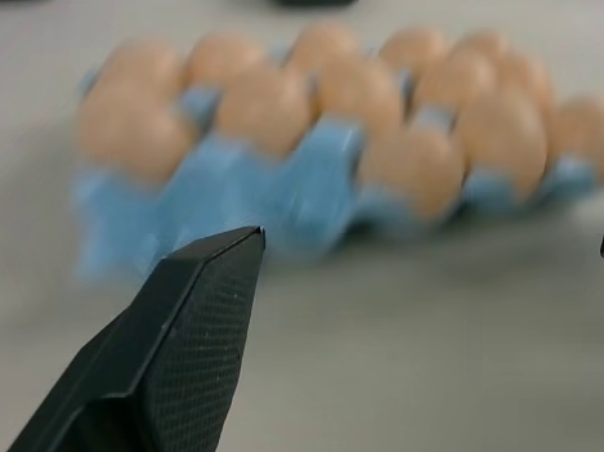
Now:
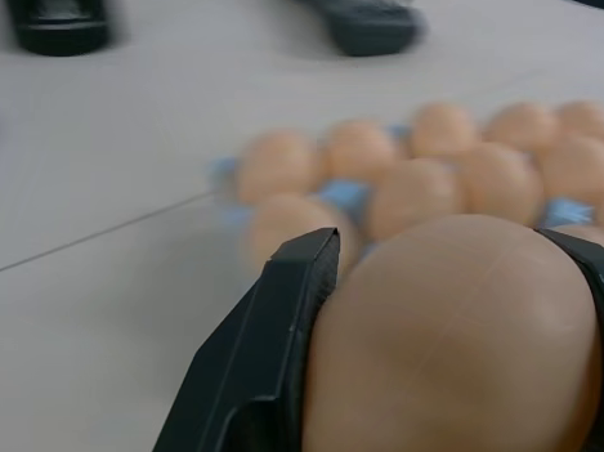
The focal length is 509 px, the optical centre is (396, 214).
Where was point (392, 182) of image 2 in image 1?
[240, 85]
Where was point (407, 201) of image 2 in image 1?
[248, 101]
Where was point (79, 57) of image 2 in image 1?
[10, 6]
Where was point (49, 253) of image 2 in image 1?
out of view
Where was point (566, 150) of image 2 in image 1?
[442, 66]
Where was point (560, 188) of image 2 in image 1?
[432, 103]
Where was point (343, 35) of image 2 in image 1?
out of view
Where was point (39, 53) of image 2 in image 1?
out of view
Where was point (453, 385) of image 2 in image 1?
out of view
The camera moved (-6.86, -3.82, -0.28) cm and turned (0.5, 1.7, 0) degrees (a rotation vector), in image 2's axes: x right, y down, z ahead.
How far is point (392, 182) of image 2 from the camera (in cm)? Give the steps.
Same point in image 1: (240, 85)
Lens distortion: small
Without the rotation = (240, 85) rotated by (-0.5, -1.7, 0) degrees = (224, 89)
Shift in x = 224 - 392 = -168 px
Pixels from centre = 224 - 396 = -172 px
Depth = (focal length * move right - pixels from centre * move ahead) / shift = (509 * (-6.86) - (-172) * (-0.28)) / (-168) = (-3491.74 - 48.16) / (-168) = -3539.9 / (-168) = 21.1 cm
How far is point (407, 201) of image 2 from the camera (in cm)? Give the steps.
Same point in image 1: (248, 101)
Lens distortion: small
Without the rotation = (248, 101) rotated by (-0.5, -1.7, 0) degrees = (232, 105)
Shift in x = 232 - 407 = -175 px
Pixels from centre = 232 - 396 = -164 px
Depth = (focal length * move right - pixels from centre * move ahead) / shift = (509 * (-6.86) - (-164) * (-0.28)) / (-175) = (-3491.74 - 45.92) / (-175) = -3537.66 / (-175) = 20.2 cm
